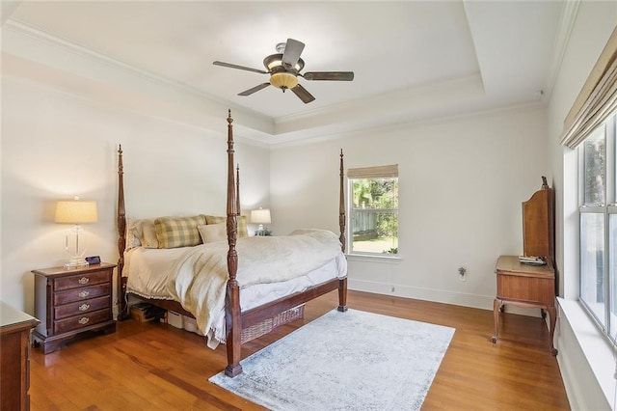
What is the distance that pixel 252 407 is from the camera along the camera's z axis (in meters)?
2.16

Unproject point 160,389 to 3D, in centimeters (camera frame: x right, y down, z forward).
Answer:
(-111, 138, 237)

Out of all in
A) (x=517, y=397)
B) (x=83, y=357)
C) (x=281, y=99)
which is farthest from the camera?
(x=281, y=99)

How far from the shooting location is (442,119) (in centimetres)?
457

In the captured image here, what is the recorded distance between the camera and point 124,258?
153 inches

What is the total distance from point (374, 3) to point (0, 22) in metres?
2.65

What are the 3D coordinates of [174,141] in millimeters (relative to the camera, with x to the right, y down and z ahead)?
(-2001, -954, 4699)

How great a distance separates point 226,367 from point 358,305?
2267 mm

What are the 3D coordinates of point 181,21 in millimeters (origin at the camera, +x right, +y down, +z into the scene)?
(-1055, -1528, 2629)

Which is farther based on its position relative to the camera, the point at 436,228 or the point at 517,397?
the point at 436,228

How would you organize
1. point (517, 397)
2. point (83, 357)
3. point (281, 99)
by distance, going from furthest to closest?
1. point (281, 99)
2. point (83, 357)
3. point (517, 397)

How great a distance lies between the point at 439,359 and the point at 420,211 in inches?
94.7

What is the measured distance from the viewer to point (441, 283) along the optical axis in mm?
4598

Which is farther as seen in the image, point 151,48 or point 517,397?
point 151,48

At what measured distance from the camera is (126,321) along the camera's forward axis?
3.83 meters

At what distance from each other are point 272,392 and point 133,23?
3.17m

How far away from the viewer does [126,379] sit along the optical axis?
2.50 m

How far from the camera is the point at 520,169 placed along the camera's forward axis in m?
4.06

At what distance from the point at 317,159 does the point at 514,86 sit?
10.4ft

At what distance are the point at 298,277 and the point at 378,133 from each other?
2.93 metres

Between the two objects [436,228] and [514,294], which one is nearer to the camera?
[514,294]

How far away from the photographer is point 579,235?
2.56 meters

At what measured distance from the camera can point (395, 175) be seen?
496cm
